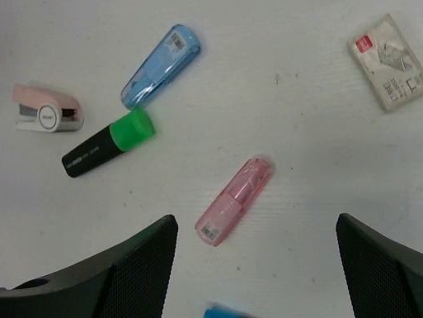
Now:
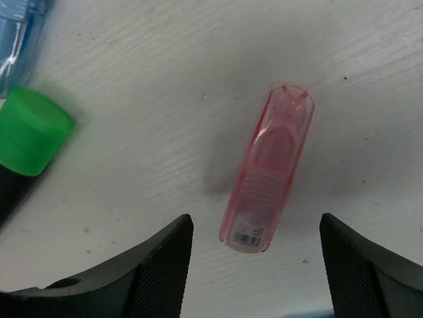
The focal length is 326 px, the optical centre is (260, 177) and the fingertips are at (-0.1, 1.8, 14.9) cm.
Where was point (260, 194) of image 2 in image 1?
[224, 210]
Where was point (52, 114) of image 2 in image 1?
[146, 126]
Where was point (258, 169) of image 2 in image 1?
[228, 196]
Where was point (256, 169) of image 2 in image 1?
[227, 195]
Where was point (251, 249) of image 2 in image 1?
[208, 241]
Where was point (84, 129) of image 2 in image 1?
[157, 139]
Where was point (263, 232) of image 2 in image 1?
[218, 233]
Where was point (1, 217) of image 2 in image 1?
[96, 165]
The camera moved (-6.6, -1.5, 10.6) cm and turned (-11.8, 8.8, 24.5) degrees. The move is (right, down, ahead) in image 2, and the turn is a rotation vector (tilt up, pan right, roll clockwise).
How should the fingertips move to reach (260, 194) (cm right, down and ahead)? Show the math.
Match in image 1: (224, 210)
Lens distortion: small
Corrected for the turn = (224, 210) rotated by (11.8, -8.8, -24.5) degrees = (177, 168)
Shift in x = 177 - 260 = -83 px
Pixels from centre = 177 - 260 = -83 px
Depth = (focal length * move right - pixels from centre * move ahead) / shift = (326 * (-6.6) - (-83) * 10.6) / (-83) = (-2151.6 - (-879.8)) / (-83) = -1271.8 / (-83) = 15.3 cm
Right of the camera = (x - centre x) * depth / focal length = (260 - 260) * 15.3 / 326 = 0.0 cm
Down from the camera = (y - centre y) * depth / focal length = (194 - 177) * 15.3 / 326 = 0.8 cm
From the fingertips = (right, down, depth) - fingertips = (0.0, 0.8, 15.3) - (-0.1, 1.8, 14.9) = (0.1, -1.0, 0.4) cm
Between the fingers? maybe
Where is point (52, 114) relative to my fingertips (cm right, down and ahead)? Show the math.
Match in image 1: (146, 126)
Lens distortion: small
Corrected for the turn = (146, 126) rotated by (11.8, -8.8, -24.5) degrees = (54, 120)
Shift in y = 120 - 114 = 6 px, too small to triangulate
Estimated depth ≈ 13.8 cm
Right of the camera ≈ -9.0 cm
Down from the camera ≈ -2.7 cm
From the fingertips = (right, down, depth) - fingertips = (-9.0, -2.7, 13.8) - (-0.1, 1.8, 14.9) = (-8.9, -4.5, -1.1) cm
Between the fingers? no
